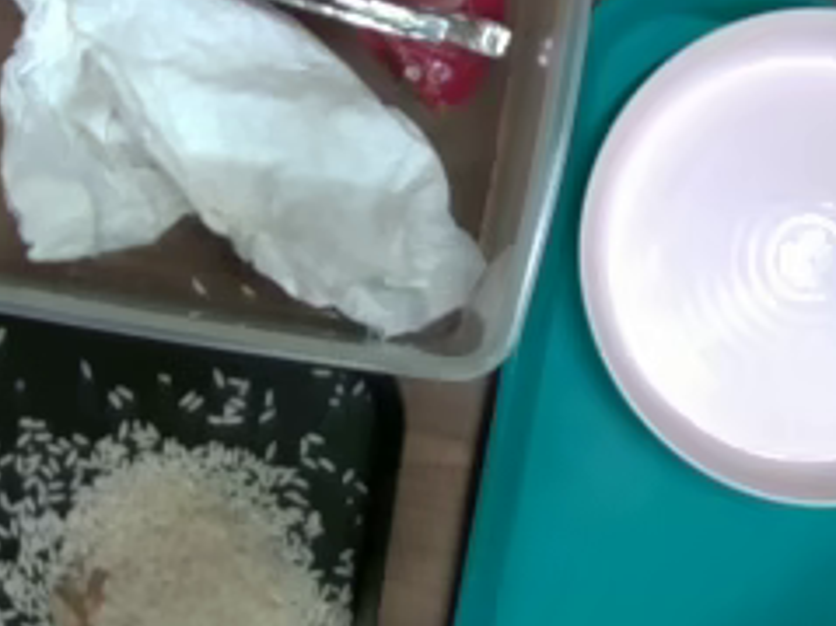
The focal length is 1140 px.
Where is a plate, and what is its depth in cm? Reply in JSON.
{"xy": [820, 211], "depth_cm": 44.4}
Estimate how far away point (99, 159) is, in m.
0.400
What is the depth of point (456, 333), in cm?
38.2
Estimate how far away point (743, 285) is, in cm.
44.1
